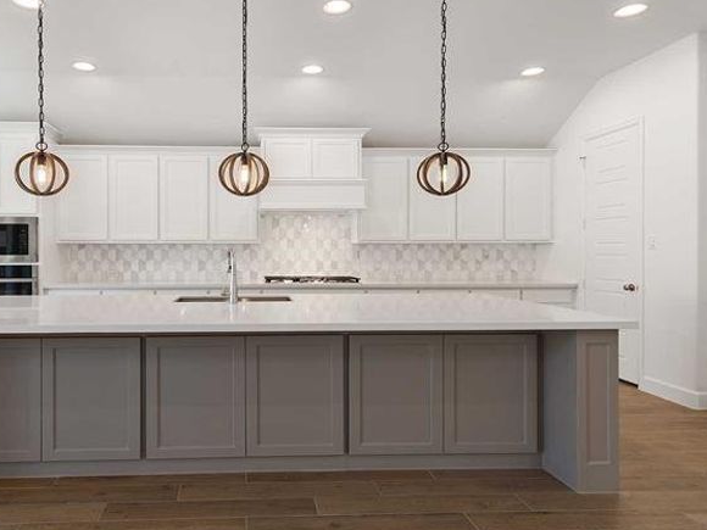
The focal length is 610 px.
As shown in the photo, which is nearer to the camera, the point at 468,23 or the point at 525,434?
the point at 525,434

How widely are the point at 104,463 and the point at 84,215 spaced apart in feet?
12.5

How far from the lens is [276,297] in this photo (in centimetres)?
494

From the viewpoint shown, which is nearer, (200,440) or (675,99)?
(200,440)

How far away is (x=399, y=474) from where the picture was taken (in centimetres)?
344

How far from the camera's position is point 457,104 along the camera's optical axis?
652cm

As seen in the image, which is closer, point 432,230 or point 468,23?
point 468,23

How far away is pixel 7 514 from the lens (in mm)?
2670

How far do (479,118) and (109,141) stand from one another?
160 inches

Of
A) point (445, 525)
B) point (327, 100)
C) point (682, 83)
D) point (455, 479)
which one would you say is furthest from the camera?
point (327, 100)

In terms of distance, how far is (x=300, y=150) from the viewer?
21.5 feet

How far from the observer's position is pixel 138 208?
6400 mm

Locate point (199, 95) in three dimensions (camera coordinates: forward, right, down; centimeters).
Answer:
(594, -155, -169)

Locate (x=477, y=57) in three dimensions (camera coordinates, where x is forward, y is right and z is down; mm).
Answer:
(5407, 1015, -1761)

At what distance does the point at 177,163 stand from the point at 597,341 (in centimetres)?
470

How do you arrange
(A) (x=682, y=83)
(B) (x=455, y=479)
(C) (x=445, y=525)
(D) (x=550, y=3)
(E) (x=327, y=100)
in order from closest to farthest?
(C) (x=445, y=525)
(B) (x=455, y=479)
(D) (x=550, y=3)
(A) (x=682, y=83)
(E) (x=327, y=100)

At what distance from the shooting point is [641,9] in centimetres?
458

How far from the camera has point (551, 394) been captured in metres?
3.53

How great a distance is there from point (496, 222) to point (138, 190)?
399 cm

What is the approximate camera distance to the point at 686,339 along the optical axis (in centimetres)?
523

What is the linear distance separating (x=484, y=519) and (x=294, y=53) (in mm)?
3770

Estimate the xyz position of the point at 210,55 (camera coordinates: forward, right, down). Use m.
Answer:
(4.98, -1.20, -1.75)

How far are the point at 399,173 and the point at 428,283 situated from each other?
1.26m
